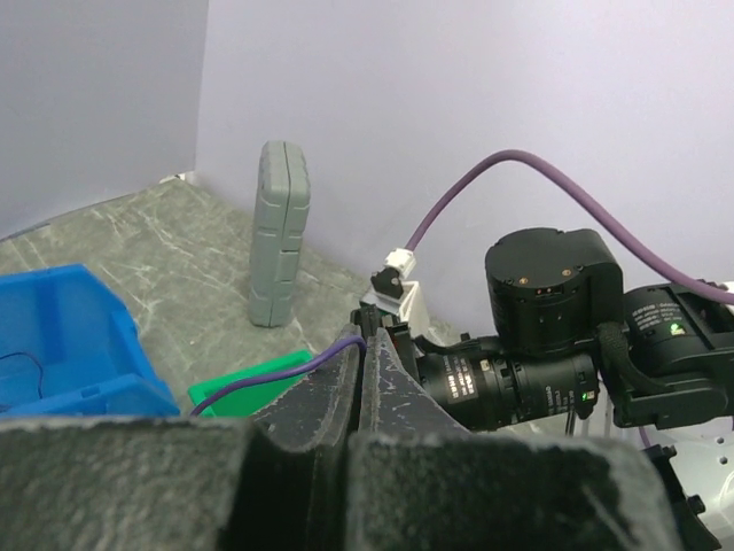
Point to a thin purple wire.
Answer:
(268, 377)

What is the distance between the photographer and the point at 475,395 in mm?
291

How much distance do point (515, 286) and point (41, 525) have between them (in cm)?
24.3

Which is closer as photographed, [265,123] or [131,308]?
[131,308]

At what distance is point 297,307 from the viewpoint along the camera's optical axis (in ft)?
2.176

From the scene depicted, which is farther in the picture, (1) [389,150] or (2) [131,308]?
(1) [389,150]

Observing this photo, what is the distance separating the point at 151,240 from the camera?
688 millimetres

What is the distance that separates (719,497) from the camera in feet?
1.173

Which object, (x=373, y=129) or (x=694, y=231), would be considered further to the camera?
(x=373, y=129)

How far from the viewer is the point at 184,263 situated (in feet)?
2.198

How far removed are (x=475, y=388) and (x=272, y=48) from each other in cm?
59.7

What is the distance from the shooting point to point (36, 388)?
0.468 metres

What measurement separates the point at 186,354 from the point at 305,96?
393 millimetres

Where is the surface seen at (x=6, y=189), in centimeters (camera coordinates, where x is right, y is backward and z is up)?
(-42.7, -60.0, 10.1)

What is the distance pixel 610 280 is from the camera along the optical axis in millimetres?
258

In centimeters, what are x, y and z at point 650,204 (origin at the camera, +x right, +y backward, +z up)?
(33.8, -57.2, 8.4)

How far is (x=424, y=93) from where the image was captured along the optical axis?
2.083ft

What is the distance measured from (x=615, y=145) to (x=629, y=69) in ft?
0.269
